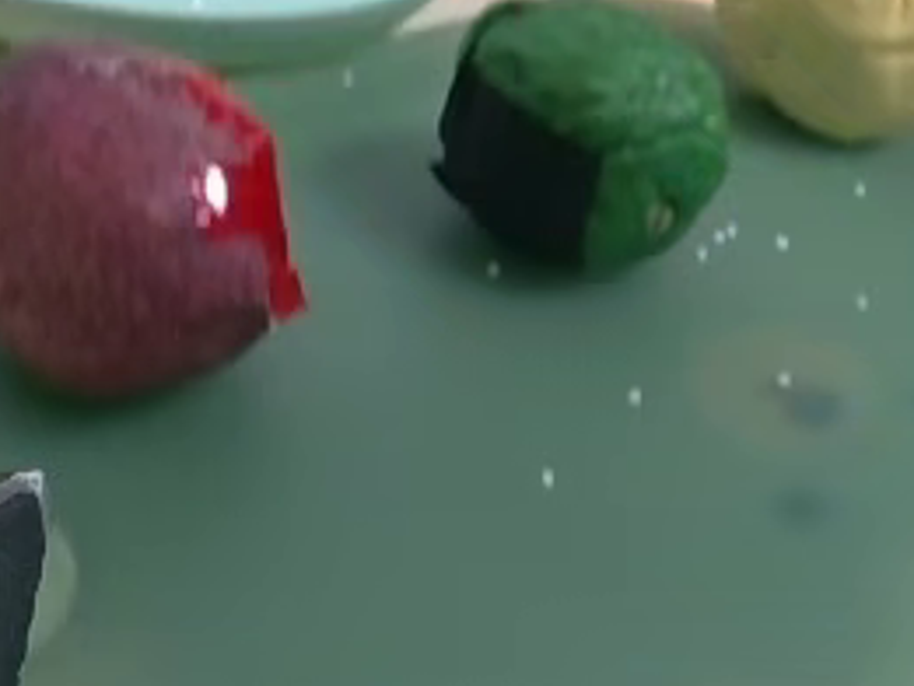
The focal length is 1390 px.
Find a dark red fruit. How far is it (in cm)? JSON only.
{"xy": [110, 194], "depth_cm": 20.6}
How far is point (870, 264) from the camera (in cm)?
31.6
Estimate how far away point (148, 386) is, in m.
0.224
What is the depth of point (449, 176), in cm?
28.3
